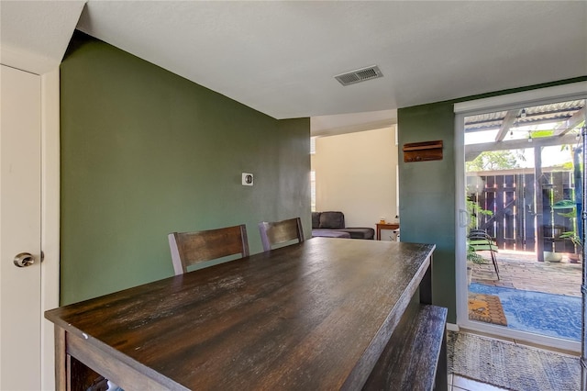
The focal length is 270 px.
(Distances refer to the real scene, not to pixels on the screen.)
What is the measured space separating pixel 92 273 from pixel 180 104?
1.31 metres

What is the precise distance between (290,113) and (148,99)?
4.86 feet

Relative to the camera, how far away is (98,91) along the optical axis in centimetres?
163

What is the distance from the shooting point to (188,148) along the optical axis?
2.17 metres

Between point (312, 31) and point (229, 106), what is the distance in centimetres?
127

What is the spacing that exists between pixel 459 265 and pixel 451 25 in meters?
2.12

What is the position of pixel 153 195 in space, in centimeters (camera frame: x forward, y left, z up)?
(191, 99, 0)

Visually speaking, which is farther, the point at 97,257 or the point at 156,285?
the point at 97,257

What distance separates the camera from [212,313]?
0.81m

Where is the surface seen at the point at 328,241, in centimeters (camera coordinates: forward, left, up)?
(201, -26, -34)

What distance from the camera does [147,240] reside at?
186 cm

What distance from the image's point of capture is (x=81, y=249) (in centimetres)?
152

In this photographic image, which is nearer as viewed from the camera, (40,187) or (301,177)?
(40,187)

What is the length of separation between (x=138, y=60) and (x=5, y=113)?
0.83 m

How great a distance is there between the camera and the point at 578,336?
7.08 ft

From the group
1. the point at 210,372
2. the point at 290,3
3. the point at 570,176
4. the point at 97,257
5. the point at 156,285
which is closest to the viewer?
the point at 210,372

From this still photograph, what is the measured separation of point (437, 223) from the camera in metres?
2.72

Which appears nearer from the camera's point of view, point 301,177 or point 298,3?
point 298,3

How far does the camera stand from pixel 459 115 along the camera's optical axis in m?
2.61

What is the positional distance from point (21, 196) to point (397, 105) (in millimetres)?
2898

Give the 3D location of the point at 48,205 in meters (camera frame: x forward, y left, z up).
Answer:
(1.39, 1.26, -0.05)

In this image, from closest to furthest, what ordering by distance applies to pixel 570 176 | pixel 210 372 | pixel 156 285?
pixel 210 372
pixel 156 285
pixel 570 176

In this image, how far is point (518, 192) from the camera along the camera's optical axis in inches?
94.8
